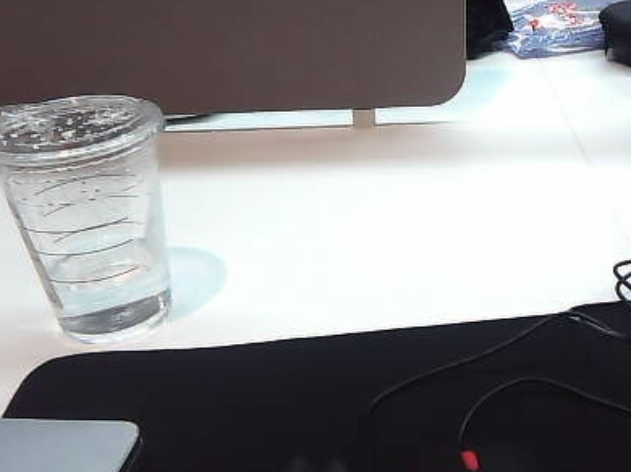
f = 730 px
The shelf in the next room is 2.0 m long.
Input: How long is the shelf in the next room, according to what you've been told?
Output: The shelf in the next room is 2.0 m long.
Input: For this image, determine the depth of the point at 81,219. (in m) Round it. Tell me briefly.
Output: I'd estimate 0.40 m.
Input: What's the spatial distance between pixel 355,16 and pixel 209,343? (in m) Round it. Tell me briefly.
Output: Close to 0.36 m.
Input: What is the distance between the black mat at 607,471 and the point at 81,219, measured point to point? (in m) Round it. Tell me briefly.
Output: roughly 0.28 m
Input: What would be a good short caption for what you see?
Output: Clear cup on a white desk
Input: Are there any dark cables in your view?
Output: Yes, there are.
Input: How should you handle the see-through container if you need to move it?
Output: Grip it gently around its sides and keep it upright so that it isn't crushed or spilled.
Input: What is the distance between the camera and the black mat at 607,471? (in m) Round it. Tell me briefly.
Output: Looks like 0.30 m.
